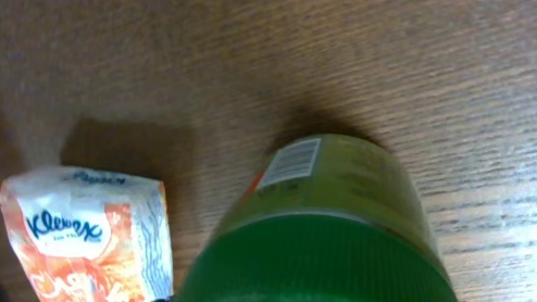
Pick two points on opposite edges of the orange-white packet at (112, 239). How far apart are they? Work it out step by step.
Real size ≈ 5.7 cm
Edges: (22, 265), (167, 225)
Size in pixels = √((167 − 22)² + (265 − 225)²) = 150 px
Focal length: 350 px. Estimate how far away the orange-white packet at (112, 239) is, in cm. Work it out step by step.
Distance from the camera = focal length × real size ÷ size in pixels = 350 × 5.7 ÷ 150 = 13.3 cm
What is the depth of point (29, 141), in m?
0.145
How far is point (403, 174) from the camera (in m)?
0.121
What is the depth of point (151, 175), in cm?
14.4
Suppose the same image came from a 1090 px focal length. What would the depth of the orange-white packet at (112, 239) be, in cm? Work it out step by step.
Distance from the camera = focal length × real size ÷ size in pixels = 1090 × 5.7 ÷ 150 = 41.4 cm
